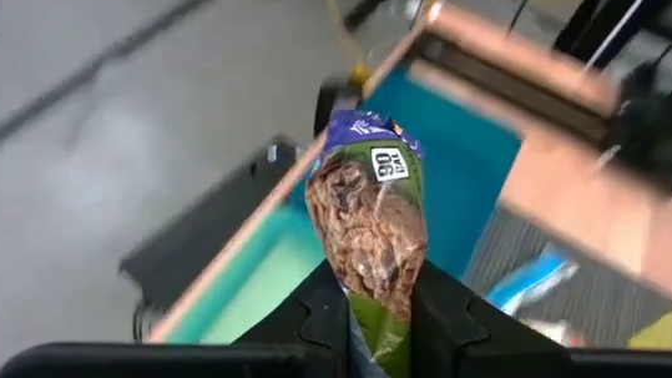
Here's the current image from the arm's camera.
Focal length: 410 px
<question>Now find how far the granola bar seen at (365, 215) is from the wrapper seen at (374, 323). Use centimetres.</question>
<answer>I get 2 centimetres.</answer>
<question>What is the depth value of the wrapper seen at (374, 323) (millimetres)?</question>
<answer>Looks like 73 millimetres.</answer>
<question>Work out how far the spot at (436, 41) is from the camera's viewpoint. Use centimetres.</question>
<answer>Close to 65 centimetres.</answer>
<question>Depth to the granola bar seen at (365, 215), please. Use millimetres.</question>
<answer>Around 76 millimetres.</answer>
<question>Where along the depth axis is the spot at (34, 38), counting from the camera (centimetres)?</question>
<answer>I'd estimate 173 centimetres.</answer>
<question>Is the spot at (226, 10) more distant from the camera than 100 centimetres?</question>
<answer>Yes.</answer>
